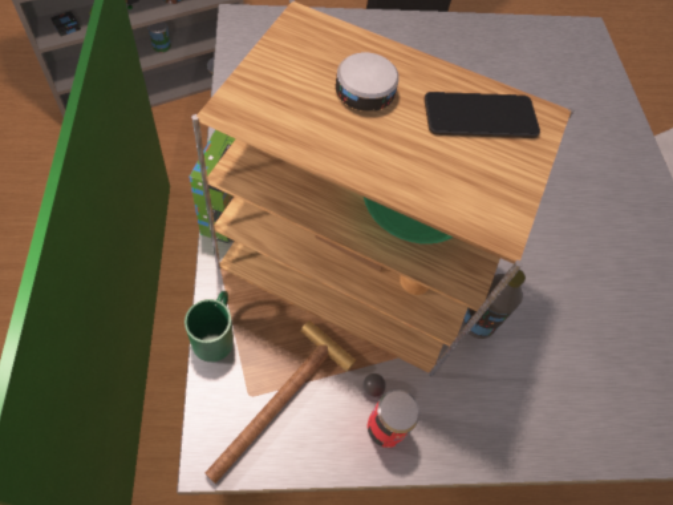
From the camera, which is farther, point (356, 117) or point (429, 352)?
point (429, 352)

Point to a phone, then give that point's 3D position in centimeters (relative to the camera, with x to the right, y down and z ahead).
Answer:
(481,114), at (19.8, -18.8, 79.8)

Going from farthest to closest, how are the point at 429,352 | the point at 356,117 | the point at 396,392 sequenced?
the point at 429,352
the point at 396,392
the point at 356,117

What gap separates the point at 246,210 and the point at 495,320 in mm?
480

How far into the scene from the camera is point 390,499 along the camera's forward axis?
1844mm

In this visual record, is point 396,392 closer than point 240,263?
Yes

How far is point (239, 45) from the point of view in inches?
56.63

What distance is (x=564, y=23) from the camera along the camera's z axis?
1598 mm

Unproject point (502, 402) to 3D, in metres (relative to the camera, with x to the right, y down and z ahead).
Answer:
(0.294, 0.263, 1.089)

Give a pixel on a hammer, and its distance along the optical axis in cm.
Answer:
(282,398), 102.5 cm

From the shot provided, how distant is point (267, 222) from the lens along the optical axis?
1.033m

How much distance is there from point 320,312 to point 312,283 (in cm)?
6.1

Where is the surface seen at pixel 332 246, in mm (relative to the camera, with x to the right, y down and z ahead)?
(-8, -11, 1020)

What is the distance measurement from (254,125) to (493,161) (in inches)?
12.52

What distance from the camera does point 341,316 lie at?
1124 millimetres

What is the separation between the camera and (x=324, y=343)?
3.532 ft

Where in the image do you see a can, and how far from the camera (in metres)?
(367, 81), 0.771 metres

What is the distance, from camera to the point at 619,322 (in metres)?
1.186

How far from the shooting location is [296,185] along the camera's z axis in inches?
35.42

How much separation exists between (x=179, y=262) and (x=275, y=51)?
1.420 metres

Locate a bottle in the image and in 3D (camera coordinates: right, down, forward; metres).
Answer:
[498,307], at (0.272, 0.091, 1.015)
